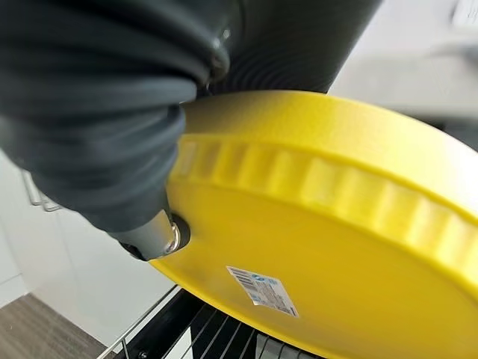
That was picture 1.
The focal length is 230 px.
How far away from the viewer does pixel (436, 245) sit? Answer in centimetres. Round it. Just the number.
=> 6
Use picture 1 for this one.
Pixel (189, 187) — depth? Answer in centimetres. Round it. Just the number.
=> 8
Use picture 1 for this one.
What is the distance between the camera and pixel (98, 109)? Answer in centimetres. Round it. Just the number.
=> 5
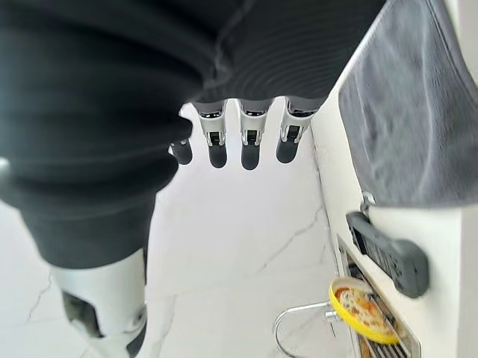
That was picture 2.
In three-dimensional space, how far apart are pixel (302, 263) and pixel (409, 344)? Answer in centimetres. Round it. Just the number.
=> 47
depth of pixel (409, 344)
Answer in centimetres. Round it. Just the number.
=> 41
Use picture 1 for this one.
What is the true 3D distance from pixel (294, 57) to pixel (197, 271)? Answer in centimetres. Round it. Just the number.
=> 14
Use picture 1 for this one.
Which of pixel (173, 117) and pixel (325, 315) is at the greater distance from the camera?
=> pixel (325, 315)
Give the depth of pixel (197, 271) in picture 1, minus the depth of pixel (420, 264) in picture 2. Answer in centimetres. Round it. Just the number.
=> -14
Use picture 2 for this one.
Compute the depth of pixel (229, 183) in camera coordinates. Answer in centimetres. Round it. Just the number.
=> 81
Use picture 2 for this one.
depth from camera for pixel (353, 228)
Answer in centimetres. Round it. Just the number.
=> 47
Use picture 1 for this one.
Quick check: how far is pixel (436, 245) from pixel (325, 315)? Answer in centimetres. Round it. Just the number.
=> 10
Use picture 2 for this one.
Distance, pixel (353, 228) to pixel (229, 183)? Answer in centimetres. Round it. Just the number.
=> 43
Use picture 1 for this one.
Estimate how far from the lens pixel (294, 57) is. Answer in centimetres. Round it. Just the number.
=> 7
